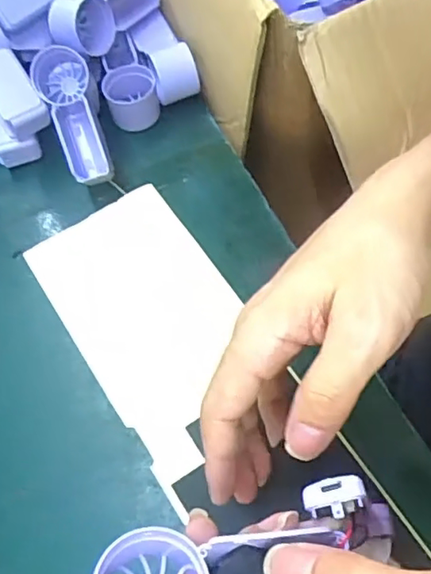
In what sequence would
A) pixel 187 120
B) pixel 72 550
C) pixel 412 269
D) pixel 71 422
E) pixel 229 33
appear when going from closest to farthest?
pixel 412 269 → pixel 72 550 → pixel 71 422 → pixel 229 33 → pixel 187 120

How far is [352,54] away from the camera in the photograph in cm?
36.5

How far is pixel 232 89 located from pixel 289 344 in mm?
259

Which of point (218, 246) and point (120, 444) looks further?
point (218, 246)

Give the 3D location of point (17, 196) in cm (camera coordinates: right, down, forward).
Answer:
(-15.2, -6.9, 46.3)

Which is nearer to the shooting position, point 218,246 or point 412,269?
point 412,269

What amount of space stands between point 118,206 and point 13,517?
224 millimetres

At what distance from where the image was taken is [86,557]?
33.2 cm

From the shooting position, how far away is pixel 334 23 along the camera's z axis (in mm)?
361

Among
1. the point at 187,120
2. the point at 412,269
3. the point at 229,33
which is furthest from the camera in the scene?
the point at 187,120

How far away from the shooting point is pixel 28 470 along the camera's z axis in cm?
35.7

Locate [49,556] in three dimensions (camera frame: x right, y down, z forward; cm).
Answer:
(-9.6, 15.5, 33.2)

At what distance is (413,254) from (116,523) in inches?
8.99

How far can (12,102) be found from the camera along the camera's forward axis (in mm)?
456

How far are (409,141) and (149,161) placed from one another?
192 millimetres

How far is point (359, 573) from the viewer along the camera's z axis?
0.179 metres

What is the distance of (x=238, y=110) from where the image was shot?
17.59 inches

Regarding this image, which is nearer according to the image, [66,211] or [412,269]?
[412,269]

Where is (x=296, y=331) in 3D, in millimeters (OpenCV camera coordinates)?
(34, 19, 249)

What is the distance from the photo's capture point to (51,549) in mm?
334

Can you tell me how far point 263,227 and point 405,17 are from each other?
0.156m

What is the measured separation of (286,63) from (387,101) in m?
0.078

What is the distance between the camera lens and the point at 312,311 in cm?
24.7
